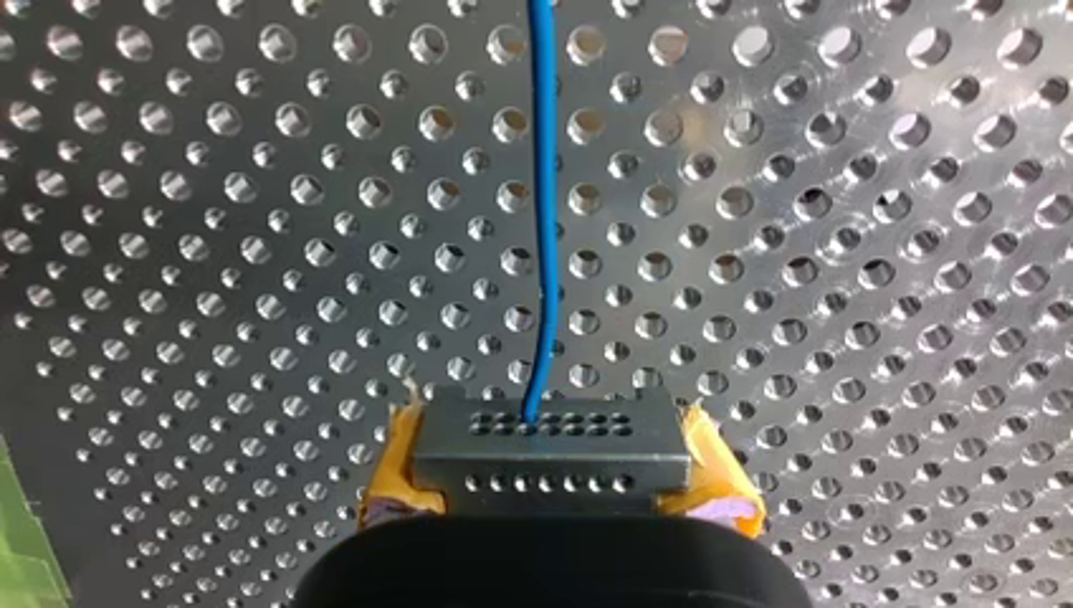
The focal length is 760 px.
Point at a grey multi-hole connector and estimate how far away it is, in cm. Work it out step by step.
Location: (590, 462)
Edge pixels: (416, 450), (687, 450)
Size in the image = 687 - 416 = 271 px
True size ≈ 4.0 cm
Distance = focal length * true size / size in the image = 760 * 4.0 / 271 = 11.2 cm
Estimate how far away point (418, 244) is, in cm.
22.4
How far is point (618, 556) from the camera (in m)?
0.076
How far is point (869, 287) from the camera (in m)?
0.214
